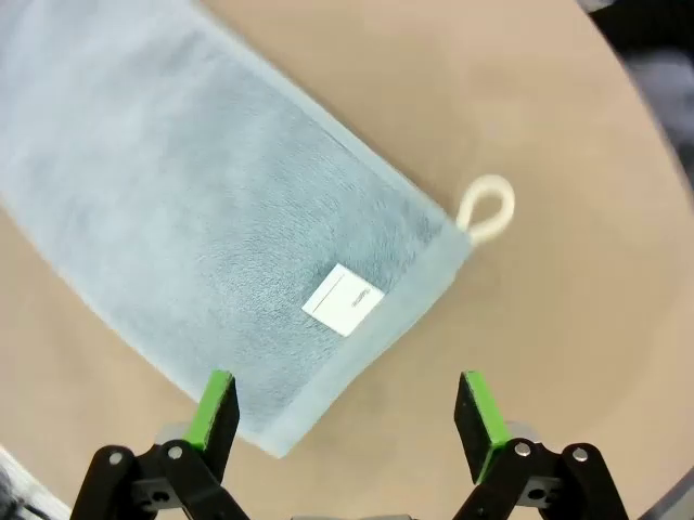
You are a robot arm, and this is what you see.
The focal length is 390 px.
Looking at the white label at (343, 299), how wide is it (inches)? about 1.2 inches
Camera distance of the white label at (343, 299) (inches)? about 8.3 inches
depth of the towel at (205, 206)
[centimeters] about 19.6 centimeters
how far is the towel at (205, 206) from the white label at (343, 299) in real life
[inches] about 3.5 inches
